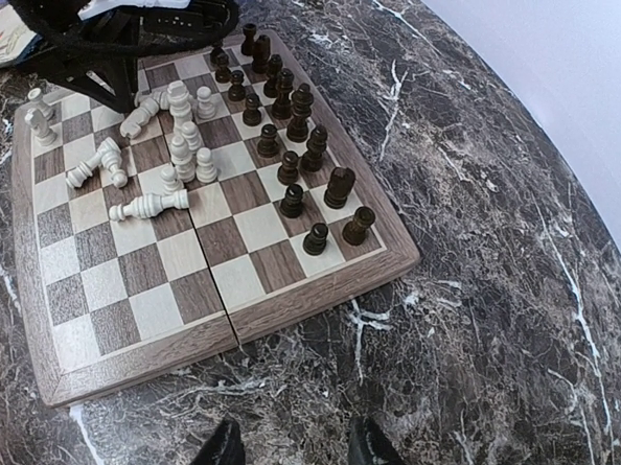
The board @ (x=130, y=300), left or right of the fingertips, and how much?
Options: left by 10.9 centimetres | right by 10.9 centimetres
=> left by 10.9 centimetres
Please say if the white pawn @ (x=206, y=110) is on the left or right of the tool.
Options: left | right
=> left
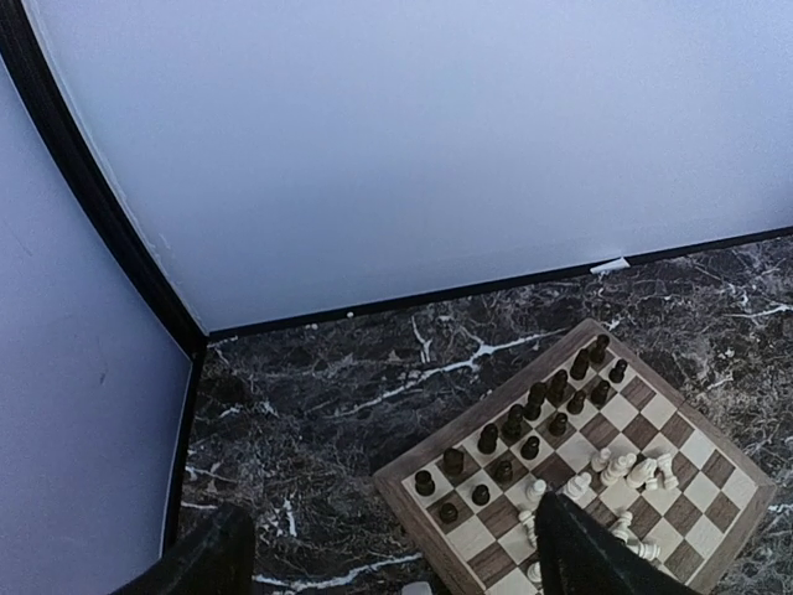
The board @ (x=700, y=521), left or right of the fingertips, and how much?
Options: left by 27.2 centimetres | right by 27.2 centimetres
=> right by 27.2 centimetres
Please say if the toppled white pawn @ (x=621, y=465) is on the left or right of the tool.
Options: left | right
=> right
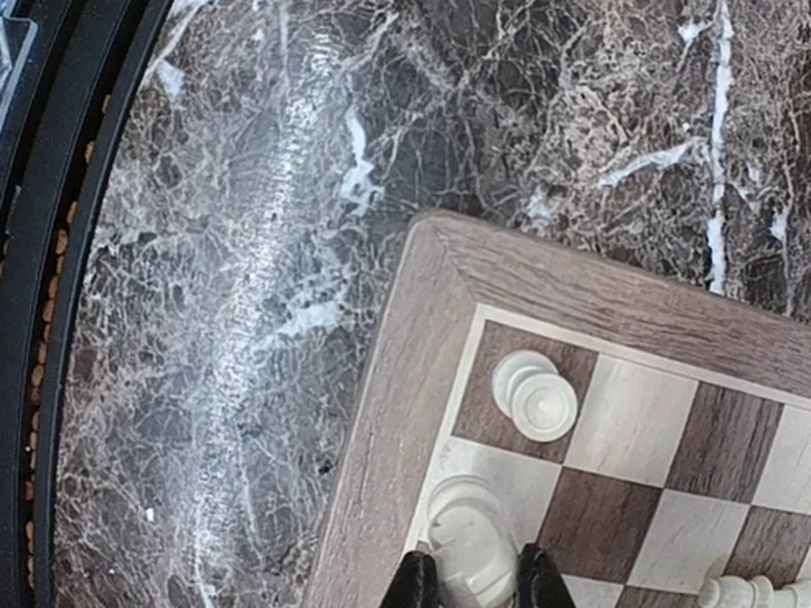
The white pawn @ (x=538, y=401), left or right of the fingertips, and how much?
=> Right by 1.5 centimetres
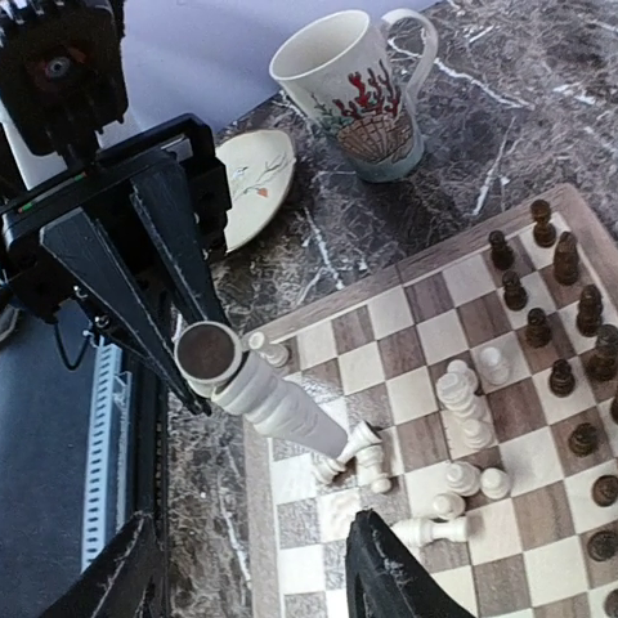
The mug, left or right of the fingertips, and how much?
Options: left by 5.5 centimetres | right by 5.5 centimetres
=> right by 5.5 centimetres
